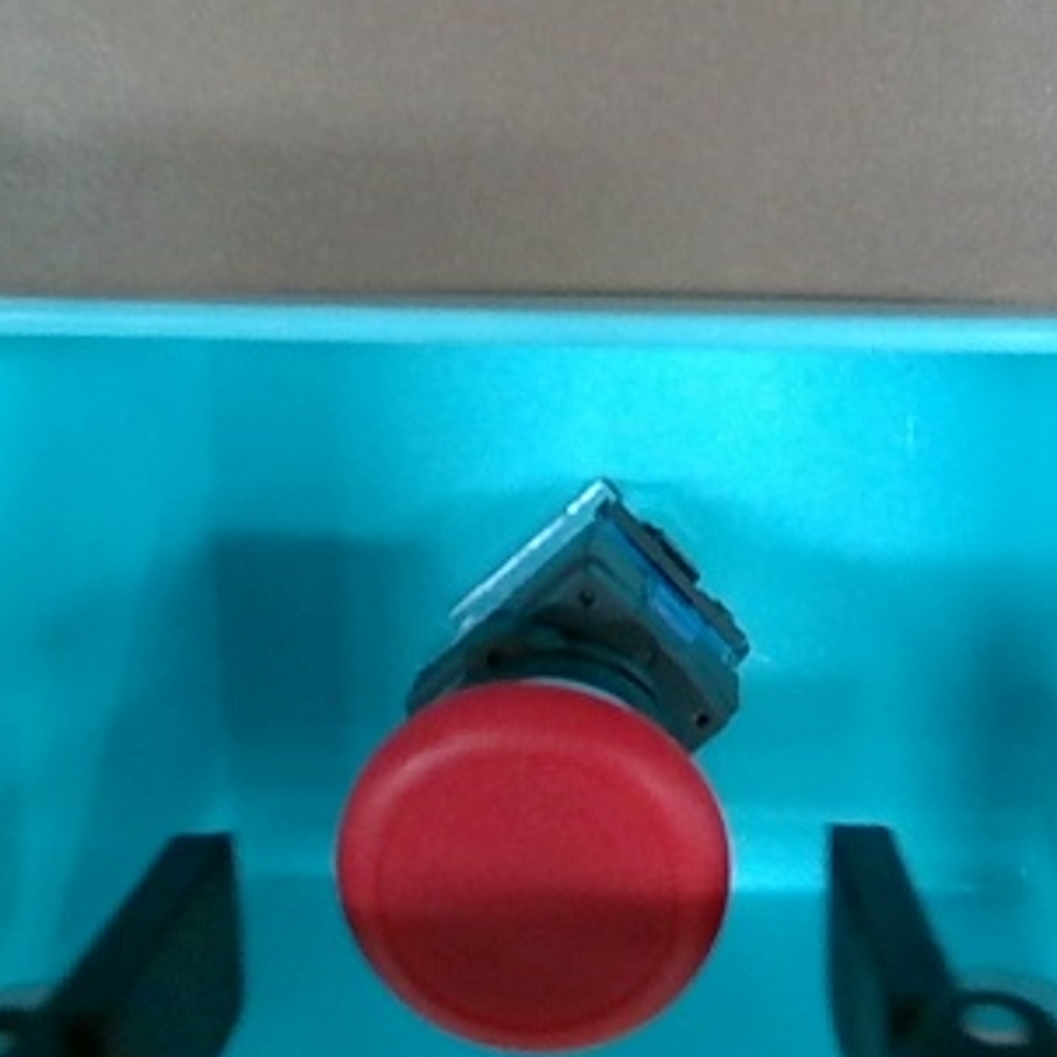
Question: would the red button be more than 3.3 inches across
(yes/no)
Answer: No

